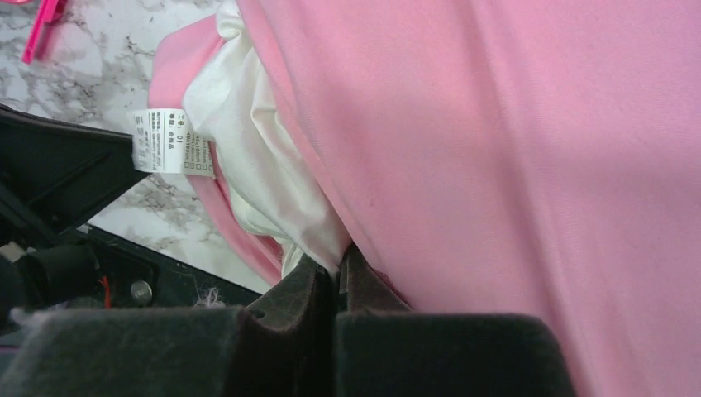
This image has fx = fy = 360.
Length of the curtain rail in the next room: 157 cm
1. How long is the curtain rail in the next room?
157 cm
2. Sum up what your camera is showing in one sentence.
A dark gripper is holding bunched-up pink and white fabric above a marbled white and grey surface.
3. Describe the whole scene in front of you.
Pink fabric fills much of the view, with white fabric bunched beside it and a white printed label sticking out on the left. My dark gripper is at the bottom, closed on the cloth. Behind it is a marbled white and grey surface, with a bright pink object in the upper left corner.
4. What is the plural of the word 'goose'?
Geese
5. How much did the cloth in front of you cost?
I can't tell from the photo.
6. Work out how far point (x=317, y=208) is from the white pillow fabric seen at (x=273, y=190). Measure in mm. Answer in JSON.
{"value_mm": 15}
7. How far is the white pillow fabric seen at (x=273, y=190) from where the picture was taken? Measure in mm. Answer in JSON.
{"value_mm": 116}
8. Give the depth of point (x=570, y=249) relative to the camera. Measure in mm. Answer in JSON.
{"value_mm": 110}
